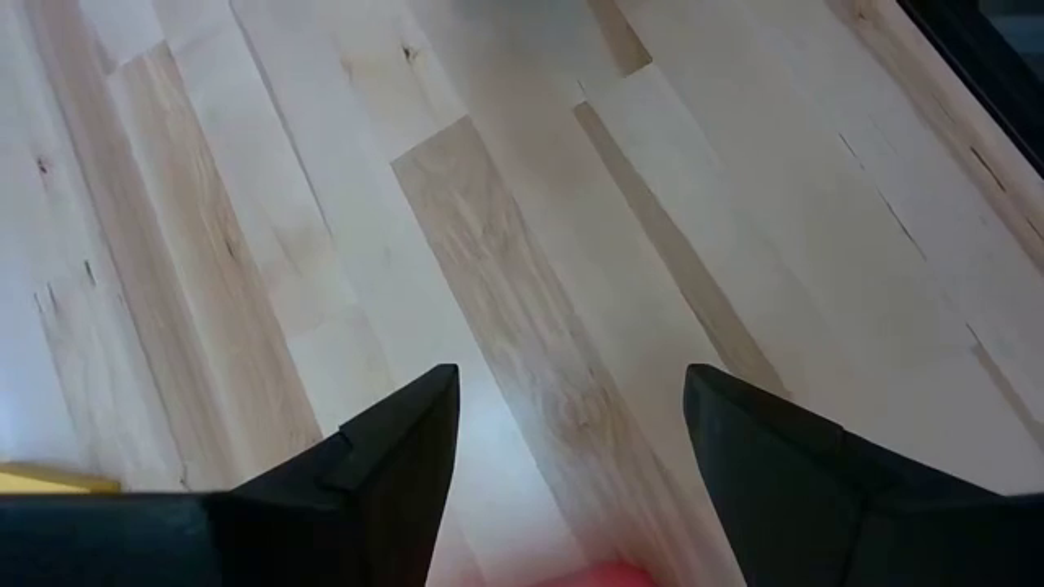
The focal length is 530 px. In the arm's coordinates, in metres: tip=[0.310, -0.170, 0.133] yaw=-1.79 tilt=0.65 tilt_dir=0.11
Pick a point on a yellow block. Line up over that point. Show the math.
Yellow block: pixel (35, 478)
Where the gripper would land: (619, 414)
Gap right in the image ≈ -0.290 m
Gap up in the image ≈ -0.031 m
Image right, in the arm's axes = (cos(yaw), sin(yaw)) = (cos(-1.79), sin(-1.79)) = (-0.217, -0.976)
Image up, in the arm's axes = (-sin(yaw), cos(yaw)) = (0.976, -0.217)
Move = gap right * image right + gap up * image up = -0.290 * (-0.217, -0.976) + (-0.031) * (0.976, -0.217) = (0.033, 0.290) m
New position = tip + move = (0.310, -0.170) + (0.033, 0.290) = (0.343, 0.120) m
Distance to move = sqrt(0.033^2 + 0.290^2) = 0.292 m
Lined up to begin with (within 0.02 m)? 0.292 >= 0.02, so no
